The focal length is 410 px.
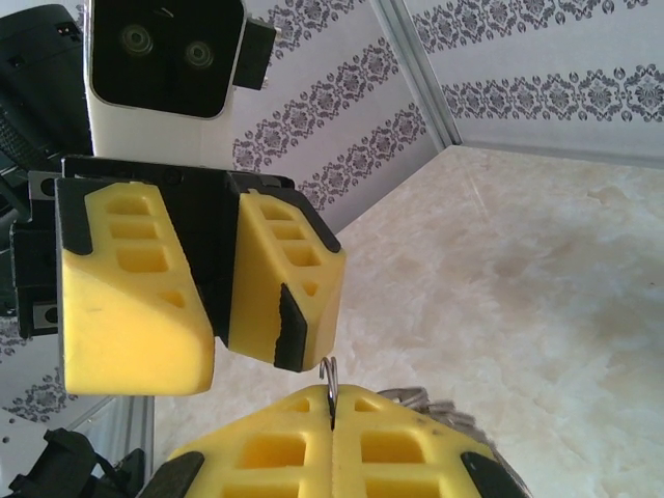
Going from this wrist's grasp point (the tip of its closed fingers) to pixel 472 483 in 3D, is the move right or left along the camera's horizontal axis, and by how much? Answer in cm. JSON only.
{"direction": "right", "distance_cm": 1.9}

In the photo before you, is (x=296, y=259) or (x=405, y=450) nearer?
(x=405, y=450)

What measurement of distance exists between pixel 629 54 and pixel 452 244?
0.29 metres

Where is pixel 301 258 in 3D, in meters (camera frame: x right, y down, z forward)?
(-0.009, 0.002, 0.121)

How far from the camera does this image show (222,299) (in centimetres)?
15.5

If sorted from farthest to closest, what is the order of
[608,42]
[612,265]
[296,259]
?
[608,42]
[612,265]
[296,259]

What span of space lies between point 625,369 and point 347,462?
0.35m

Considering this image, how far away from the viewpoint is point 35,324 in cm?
14.0

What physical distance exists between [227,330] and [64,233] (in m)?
0.07

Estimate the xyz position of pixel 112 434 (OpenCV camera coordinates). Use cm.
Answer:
(-35.0, 28.8, 64.4)

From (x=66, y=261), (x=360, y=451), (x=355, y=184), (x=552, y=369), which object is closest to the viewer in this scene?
(x=360, y=451)

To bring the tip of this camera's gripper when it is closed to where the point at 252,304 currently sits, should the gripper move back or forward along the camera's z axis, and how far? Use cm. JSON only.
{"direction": "forward", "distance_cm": 3.4}

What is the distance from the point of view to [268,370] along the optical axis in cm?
56.1

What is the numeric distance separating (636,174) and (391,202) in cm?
37.2

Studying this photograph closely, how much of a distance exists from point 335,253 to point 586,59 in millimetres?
542

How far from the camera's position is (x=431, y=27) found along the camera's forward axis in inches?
27.13

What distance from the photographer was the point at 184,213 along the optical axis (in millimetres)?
148

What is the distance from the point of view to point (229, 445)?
0.07m

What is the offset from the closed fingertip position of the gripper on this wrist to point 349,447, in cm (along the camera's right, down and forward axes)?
(0.2, -0.4, -2.8)

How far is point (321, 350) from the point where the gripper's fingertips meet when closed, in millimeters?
15

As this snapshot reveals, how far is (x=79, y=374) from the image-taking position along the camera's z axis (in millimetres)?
90

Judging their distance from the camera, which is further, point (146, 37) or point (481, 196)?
point (481, 196)

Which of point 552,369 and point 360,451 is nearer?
point 360,451

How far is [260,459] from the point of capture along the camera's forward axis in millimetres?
73

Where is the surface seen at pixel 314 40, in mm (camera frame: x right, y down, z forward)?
(-30, -366, 700)

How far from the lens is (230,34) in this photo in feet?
0.43

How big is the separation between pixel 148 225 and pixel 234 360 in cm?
55.5
